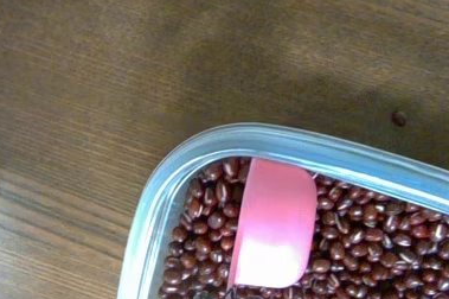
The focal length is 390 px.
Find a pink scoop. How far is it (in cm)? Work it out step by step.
Pixel: (278, 205)
Endpoints: (238, 221), (312, 234)
Apparent size = √((312 − 238)² + (234 − 221)²) = 75 px
True size ≈ 2.9 cm
Depth = focal length × true size ÷ apparent size = 390 × 2.9 ÷ 75 = 15.1 cm
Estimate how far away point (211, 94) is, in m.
0.197
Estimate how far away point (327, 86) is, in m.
0.189
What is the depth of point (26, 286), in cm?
23.7
